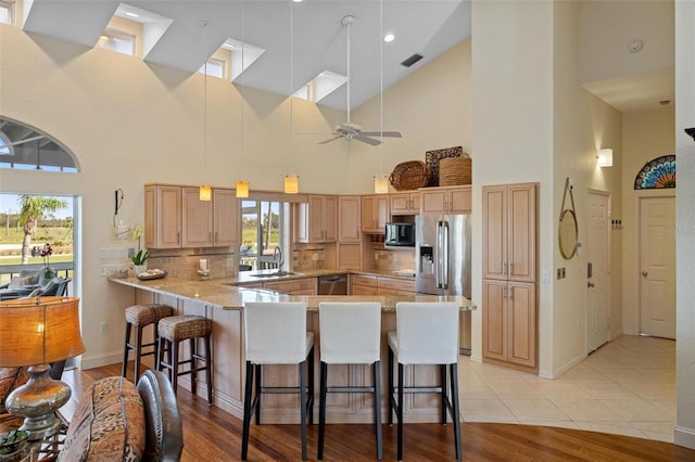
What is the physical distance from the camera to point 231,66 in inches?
240

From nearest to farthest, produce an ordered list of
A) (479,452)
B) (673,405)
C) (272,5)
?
(479,452), (673,405), (272,5)

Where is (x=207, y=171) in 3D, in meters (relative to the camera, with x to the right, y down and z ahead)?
(-1.96, -0.83, 5.93)

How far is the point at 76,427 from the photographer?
1.72 m

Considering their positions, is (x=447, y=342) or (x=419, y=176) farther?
(x=419, y=176)

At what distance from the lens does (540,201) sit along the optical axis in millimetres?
4555

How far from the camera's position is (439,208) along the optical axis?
5809mm

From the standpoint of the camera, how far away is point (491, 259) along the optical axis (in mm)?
4918

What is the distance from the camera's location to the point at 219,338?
3.83 m

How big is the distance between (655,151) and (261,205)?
5.94 metres

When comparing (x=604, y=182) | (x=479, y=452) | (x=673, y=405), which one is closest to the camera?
(x=479, y=452)

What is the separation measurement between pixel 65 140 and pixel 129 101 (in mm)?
888

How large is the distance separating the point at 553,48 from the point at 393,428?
4127 millimetres

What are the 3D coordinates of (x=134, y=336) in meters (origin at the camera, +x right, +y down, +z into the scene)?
(-2.64, 1.31, 5.23)

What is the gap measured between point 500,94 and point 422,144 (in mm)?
2044

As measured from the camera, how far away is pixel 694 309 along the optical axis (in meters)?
3.13

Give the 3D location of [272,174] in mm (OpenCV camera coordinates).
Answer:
(-1191, -900, 6660)

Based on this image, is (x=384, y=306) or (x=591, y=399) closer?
(x=384, y=306)

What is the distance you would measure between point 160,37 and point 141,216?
2.17 metres

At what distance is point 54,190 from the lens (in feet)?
15.3

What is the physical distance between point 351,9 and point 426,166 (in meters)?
2.47

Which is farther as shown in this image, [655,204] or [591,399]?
[655,204]

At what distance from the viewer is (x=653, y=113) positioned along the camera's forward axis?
6062mm
